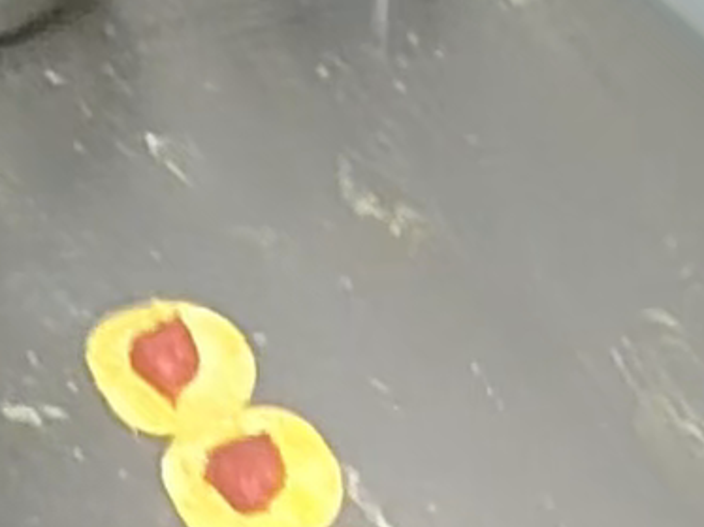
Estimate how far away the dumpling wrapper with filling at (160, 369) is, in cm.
73.8
